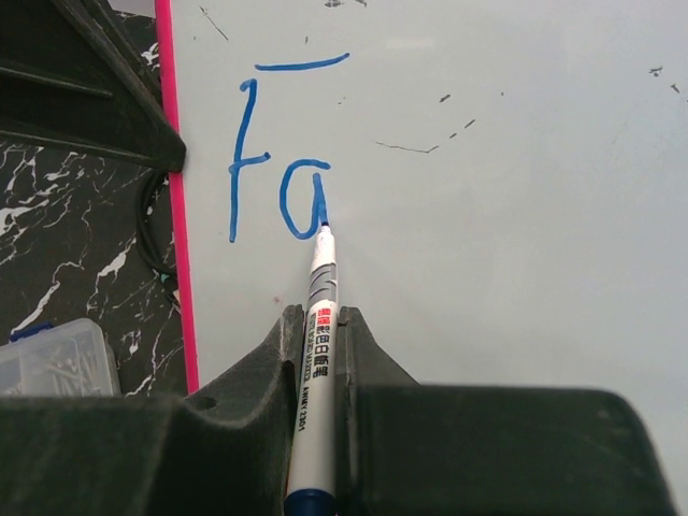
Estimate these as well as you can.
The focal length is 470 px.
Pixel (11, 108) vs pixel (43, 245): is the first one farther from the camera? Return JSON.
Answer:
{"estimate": false}
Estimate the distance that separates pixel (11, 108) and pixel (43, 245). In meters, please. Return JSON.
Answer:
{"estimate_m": 0.282}
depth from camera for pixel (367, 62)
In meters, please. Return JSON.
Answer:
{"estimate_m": 0.173}
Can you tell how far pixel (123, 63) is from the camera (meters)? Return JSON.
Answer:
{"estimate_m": 0.171}
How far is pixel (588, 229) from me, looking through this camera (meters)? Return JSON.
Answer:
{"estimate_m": 0.188}
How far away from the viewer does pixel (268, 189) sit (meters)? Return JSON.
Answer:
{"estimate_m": 0.193}
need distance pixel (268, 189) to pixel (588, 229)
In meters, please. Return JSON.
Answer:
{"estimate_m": 0.132}
